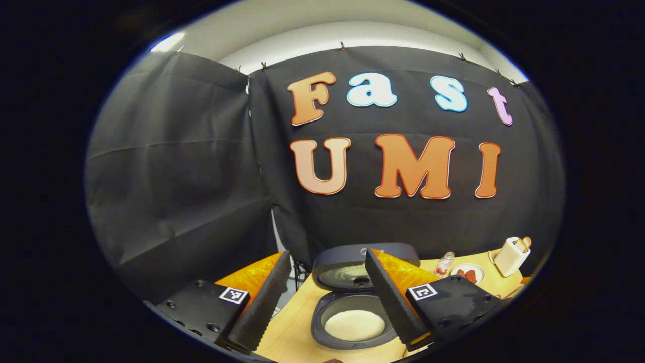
How far does the camera sit from point (288, 294)? Answer in a sentence.
Looking through the camera, point (288, 294) is about 122 cm away.
What distance separates point (337, 177) from the camera? Answer in a sentence.
The depth of point (337, 177) is 78 cm.
Calculate the distance from point (216, 285) to point (288, 294). Answer in a sentence.
Point (288, 294) lies at a distance from point (216, 285) of about 169 cm.
